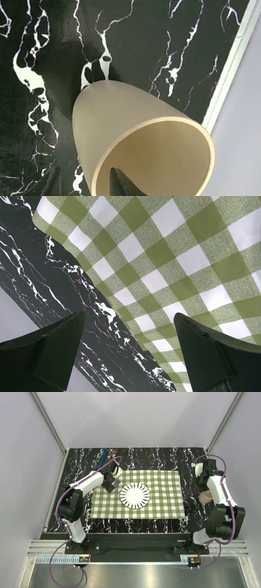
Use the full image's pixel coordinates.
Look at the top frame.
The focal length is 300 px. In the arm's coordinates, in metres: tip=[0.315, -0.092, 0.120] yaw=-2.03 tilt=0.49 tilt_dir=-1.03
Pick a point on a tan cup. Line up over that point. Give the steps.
Tan cup: at (145, 139)
Where the gripper would land: (48, 100)
Offset right in the picture ≈ 0.068 m
Offset up in the picture ≈ -0.025 m
Picture right, in the arm's axes = (cos(yaw), sin(yaw)) = (cos(-2.03), sin(-2.03)) = (-0.443, -0.896)
Picture up, in the arm's axes = (-sin(yaw), cos(yaw)) = (0.896, -0.443)
Move = offset right × picture right + offset up × picture up = 0.068 × (-0.443, -0.896) + (-0.025) × (0.896, -0.443) = (-0.053, -0.050) m
Target = tip + move = (0.315, -0.092) + (-0.053, -0.050) = (0.262, -0.142) m
Length of the move = √((-0.053)² + (-0.050)²) = 0.073 m
Lined up before moving (within 0.02 m)? 0.073 ≥ 0.02, so no
